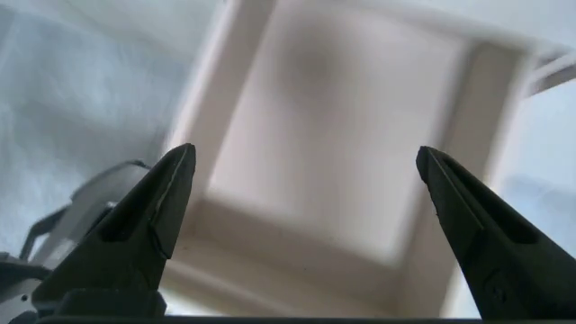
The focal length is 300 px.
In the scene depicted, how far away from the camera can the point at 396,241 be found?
455 millimetres

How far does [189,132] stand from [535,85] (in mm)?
377

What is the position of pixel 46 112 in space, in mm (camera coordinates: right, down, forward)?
(-721, -148, 868)

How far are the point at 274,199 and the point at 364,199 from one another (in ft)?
0.47

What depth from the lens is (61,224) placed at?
23.83 inches

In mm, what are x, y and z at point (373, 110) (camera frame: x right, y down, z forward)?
(142, -84, 483)

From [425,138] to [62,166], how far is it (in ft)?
3.17

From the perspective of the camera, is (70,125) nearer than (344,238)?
No

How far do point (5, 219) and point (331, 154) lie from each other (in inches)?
39.24

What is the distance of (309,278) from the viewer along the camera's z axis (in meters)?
0.45

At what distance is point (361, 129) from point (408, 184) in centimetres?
11.6

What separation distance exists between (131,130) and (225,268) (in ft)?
2.14

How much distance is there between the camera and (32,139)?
0.87m

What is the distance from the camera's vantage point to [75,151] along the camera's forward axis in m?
0.85

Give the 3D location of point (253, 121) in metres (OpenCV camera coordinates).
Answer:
(-0.056, -0.064, 0.479)

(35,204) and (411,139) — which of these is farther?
(35,204)

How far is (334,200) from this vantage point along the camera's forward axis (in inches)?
18.38

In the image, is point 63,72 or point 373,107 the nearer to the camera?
point 373,107

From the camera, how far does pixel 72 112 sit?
86.4 centimetres

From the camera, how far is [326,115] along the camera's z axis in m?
0.48

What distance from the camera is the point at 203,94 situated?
0.35 m
